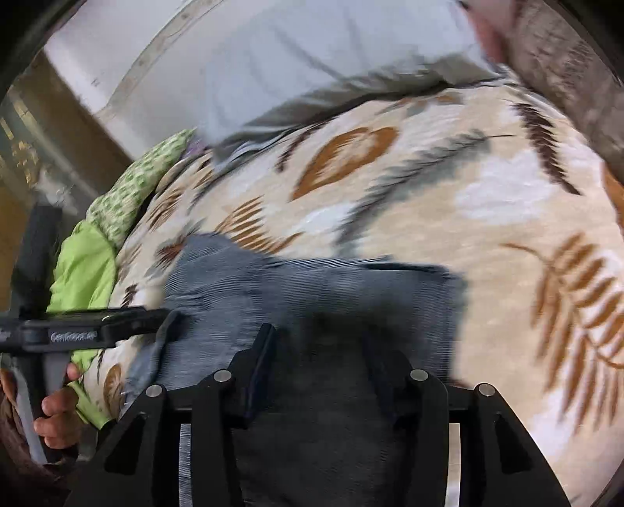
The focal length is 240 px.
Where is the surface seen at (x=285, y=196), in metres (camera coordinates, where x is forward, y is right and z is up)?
(0.299, -0.040, 0.091)

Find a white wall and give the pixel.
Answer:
[136,51]

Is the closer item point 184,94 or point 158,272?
point 158,272

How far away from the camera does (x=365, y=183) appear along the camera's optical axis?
0.242 meters

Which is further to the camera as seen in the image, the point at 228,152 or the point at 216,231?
the point at 228,152

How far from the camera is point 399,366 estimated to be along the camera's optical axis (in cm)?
7.9

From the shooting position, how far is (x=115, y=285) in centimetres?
45.1

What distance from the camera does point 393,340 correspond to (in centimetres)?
10.9

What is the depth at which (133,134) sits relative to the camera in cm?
83.3

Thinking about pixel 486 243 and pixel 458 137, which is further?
pixel 458 137

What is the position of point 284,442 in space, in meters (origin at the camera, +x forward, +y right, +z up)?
(0.094, -0.015, -0.086)

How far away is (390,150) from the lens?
0.840ft

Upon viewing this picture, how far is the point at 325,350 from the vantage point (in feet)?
0.372

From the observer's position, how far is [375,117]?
0.320 m

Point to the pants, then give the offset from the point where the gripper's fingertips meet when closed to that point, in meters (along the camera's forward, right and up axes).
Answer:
(312,288), offset (-0.005, -0.003, 0.025)

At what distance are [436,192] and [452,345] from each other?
0.455 feet

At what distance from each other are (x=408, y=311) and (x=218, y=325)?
0.357ft

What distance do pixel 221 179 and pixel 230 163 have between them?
0.038 meters

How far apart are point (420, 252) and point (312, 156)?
23.5 centimetres
